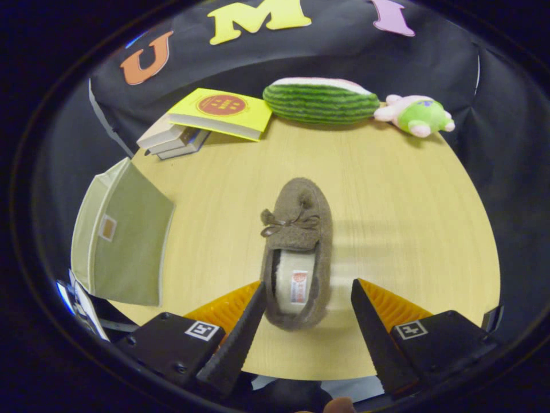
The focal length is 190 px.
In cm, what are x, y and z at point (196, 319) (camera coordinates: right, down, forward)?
(-5.2, 7.5, 8.6)

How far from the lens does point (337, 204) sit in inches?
11.69

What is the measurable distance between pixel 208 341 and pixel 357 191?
0.32 meters

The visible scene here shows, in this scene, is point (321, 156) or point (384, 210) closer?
point (384, 210)

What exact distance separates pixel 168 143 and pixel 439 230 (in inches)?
25.78

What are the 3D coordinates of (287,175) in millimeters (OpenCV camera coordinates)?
(24, -69, 363)

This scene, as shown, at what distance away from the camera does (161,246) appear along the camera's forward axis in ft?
1.11

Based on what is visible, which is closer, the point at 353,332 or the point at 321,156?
the point at 353,332

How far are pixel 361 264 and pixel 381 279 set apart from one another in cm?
3.9

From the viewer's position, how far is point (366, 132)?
1.341ft

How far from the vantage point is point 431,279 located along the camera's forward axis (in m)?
0.18

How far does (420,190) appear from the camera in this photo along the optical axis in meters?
0.27

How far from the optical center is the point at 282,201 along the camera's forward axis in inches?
9.97

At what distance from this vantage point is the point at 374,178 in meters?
0.31

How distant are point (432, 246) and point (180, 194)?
52.7cm

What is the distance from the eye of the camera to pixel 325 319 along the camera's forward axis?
0.644 ft

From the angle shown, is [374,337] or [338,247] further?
[338,247]

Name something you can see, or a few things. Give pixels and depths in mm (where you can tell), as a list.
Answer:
- green fabric storage box (119, 241)
- watermelon-shaped cushion (321, 100): 337 mm
- wooden table (393, 190): 287 mm
- brown fuzzy slipper-style shoe (298, 252): 205 mm
- small pink-and-green plush toy (419, 115): 269 mm
